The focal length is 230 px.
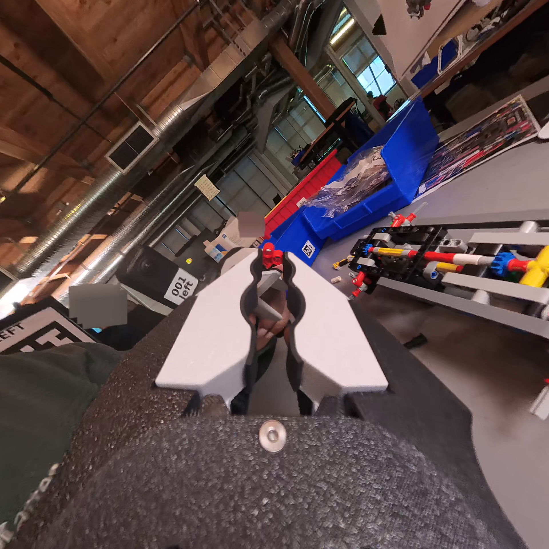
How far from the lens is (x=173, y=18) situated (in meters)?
2.963

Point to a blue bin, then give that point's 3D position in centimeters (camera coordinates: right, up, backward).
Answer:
(386,193), at (18.5, 13.4, -38.0)

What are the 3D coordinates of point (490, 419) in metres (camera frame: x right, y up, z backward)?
(0.117, -0.079, -0.125)

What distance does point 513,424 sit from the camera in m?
0.118

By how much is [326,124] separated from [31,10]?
299.9 centimetres

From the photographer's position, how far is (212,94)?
333.4 centimetres

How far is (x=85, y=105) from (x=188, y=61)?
1.697m

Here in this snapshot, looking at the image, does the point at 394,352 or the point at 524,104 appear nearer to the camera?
the point at 394,352

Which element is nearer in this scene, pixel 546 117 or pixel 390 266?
pixel 390 266

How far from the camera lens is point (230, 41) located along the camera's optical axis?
335.2 cm

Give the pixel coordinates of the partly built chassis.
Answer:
(445,267)

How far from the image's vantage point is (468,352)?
0.517ft

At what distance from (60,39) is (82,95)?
0.624m

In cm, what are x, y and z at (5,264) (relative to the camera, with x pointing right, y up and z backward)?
(-390.6, 14.7, -333.9)

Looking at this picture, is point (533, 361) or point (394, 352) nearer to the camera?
point (394, 352)

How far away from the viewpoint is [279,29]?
373.2 cm

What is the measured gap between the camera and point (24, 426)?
0.218m

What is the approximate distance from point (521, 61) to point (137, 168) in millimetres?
3907

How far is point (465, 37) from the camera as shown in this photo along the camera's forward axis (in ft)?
4.468
